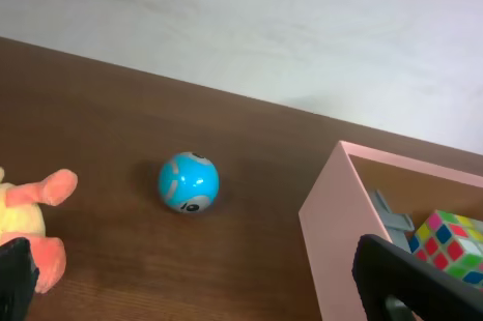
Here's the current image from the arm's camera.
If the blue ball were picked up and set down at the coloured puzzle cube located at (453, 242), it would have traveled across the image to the right.
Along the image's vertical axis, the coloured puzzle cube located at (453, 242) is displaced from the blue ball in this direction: down.
